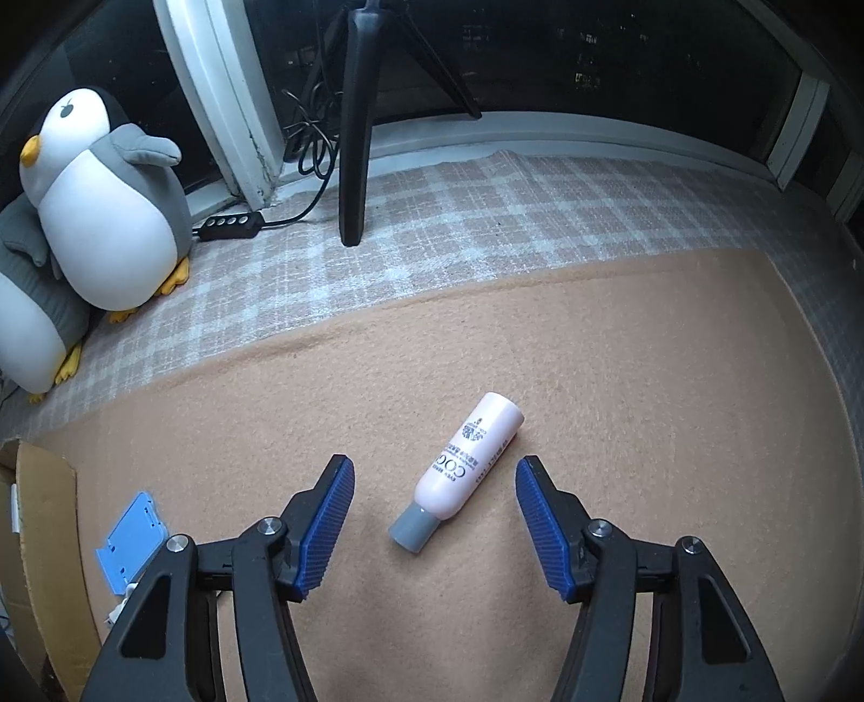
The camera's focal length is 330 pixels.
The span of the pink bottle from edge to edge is 2.0 centimetres.
